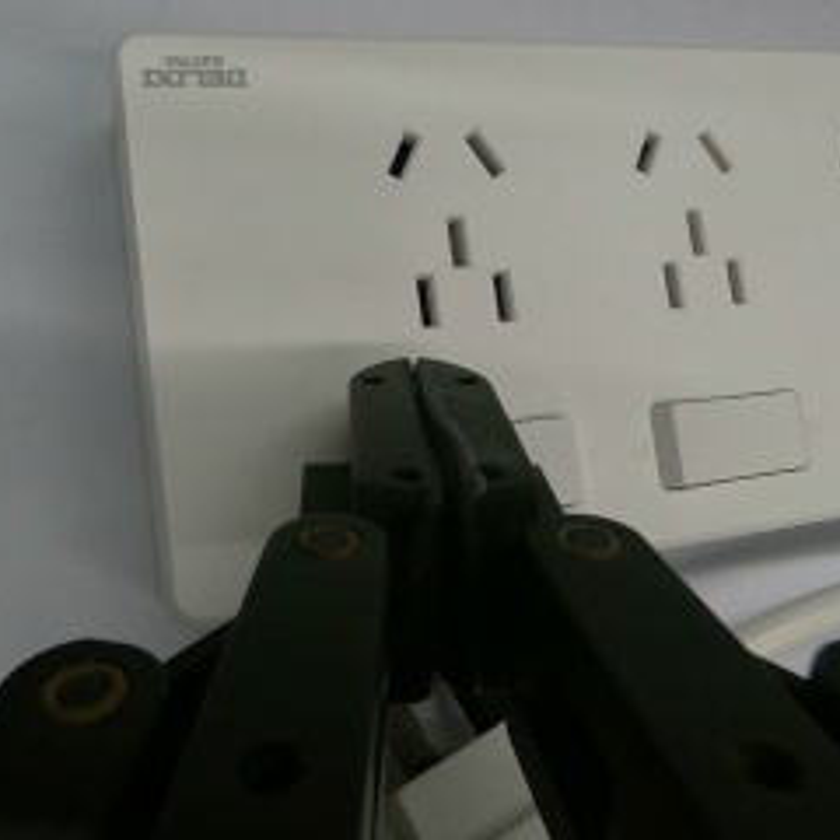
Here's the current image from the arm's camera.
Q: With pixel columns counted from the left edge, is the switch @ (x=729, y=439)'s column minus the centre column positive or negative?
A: Positive
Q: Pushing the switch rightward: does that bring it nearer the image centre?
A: No
